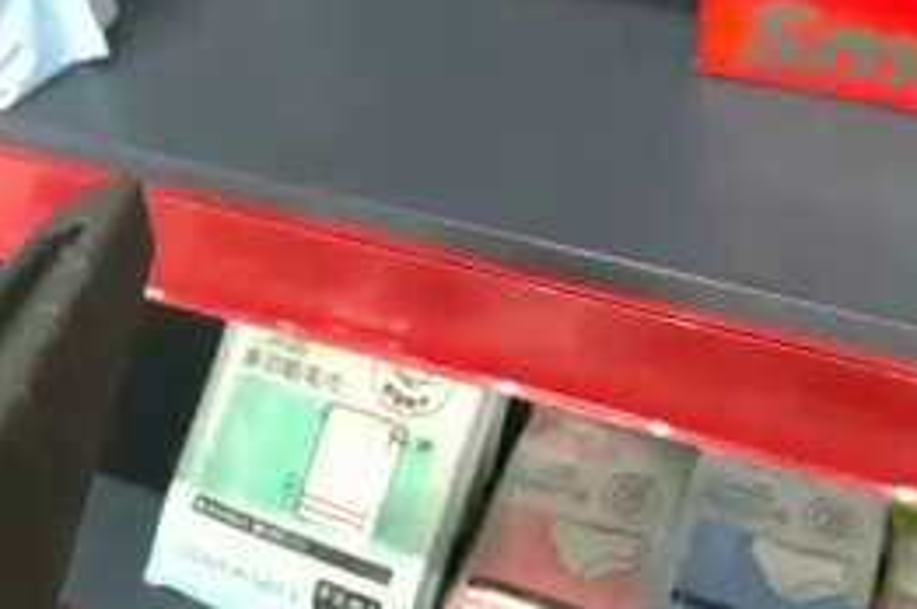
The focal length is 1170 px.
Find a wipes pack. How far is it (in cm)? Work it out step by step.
Location: (341, 439)
Endpoints: (191, 444), (450, 541)
Size in pixels = √((450 − 191)² + (541 − 444)²) = 277 px
Real size ≈ 17.3 cm
Distance from the camera = focal length × real size ÷ size in pixels = 1170 × 17.3 ÷ 277 = 73.1 cm
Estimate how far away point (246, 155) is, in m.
0.38
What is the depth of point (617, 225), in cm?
34.2
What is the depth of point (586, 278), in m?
0.34
